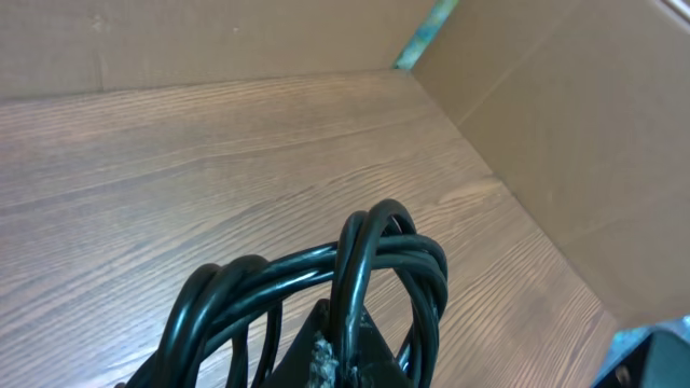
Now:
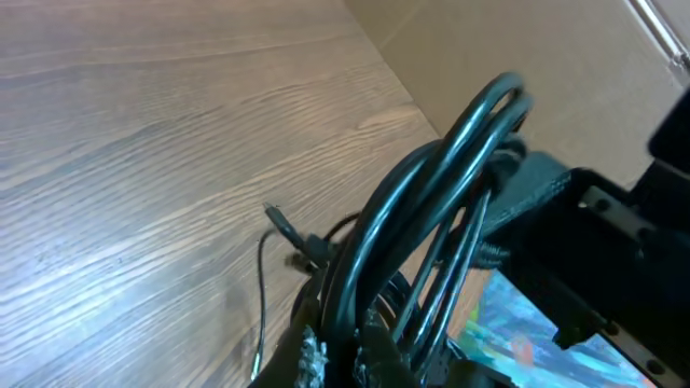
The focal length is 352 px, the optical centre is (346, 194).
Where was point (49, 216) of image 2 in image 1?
[173, 284]
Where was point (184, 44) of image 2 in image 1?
[284, 134]
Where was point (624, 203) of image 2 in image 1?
moved
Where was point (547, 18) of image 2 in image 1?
[637, 88]
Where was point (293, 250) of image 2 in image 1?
hidden
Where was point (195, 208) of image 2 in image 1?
hidden
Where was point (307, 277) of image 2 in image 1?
hidden
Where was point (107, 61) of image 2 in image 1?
[225, 153]
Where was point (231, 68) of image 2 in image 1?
[322, 152]
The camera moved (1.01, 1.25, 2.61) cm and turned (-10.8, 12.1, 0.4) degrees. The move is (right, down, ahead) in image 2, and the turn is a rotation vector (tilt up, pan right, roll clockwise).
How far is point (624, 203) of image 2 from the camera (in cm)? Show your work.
Match in image 1: it moved, so can't triangulate
Depth ~ 16.1 cm
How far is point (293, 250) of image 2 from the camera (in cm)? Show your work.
Match in image 1: hidden, so can't triangulate
Depth ~ 50.5 cm
